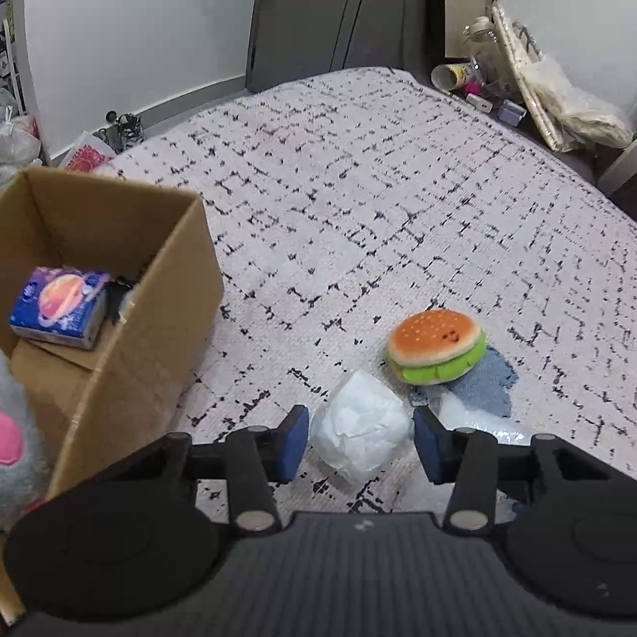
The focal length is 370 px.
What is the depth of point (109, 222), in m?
0.17
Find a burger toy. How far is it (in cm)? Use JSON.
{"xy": [435, 346], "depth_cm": 20.1}
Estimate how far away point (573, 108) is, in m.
0.55
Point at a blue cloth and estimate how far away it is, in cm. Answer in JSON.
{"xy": [484, 385], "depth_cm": 21.4}
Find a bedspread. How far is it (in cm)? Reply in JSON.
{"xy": [361, 197], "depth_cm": 31.1}
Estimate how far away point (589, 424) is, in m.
0.23
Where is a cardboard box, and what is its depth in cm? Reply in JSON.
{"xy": [100, 403], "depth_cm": 10.3}
